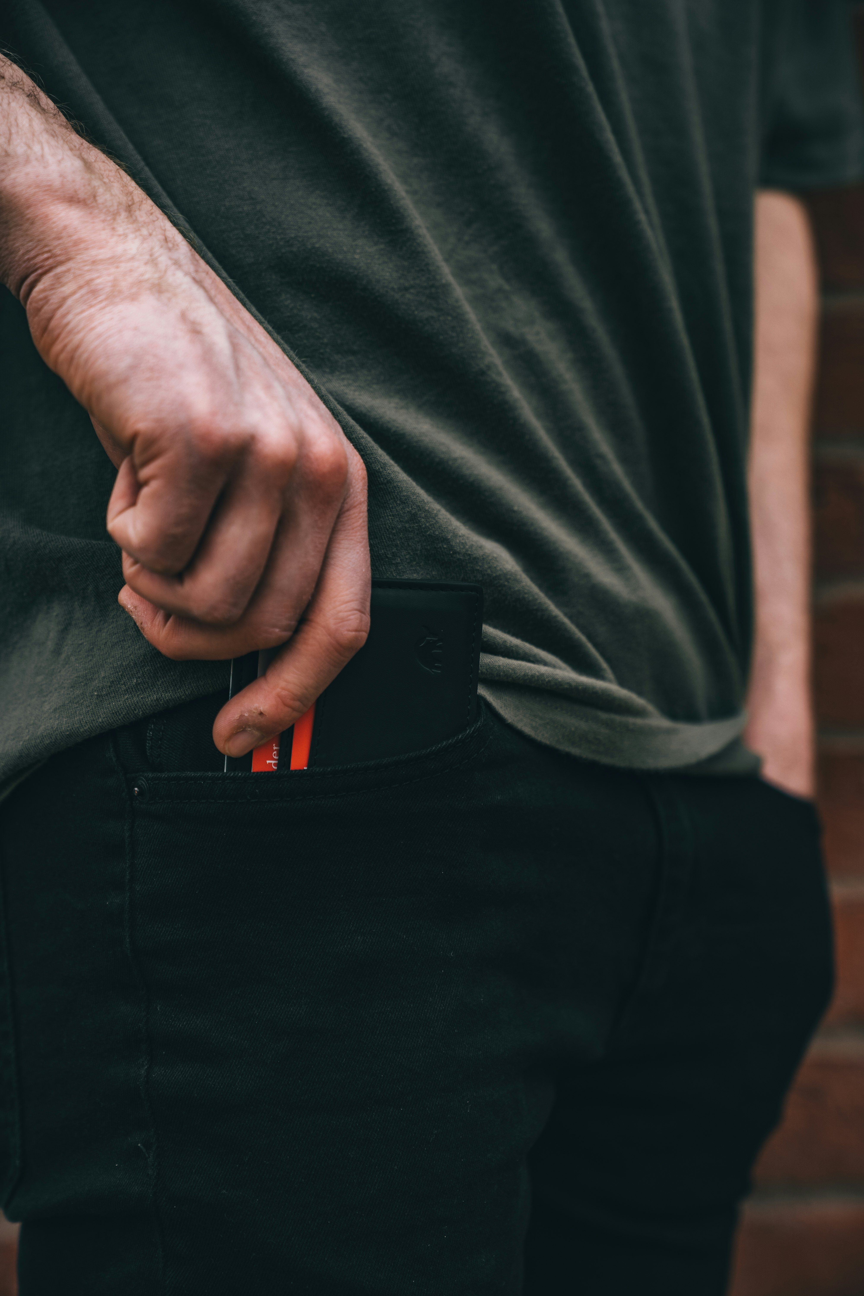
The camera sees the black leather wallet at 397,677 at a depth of 28.5 centimetres.
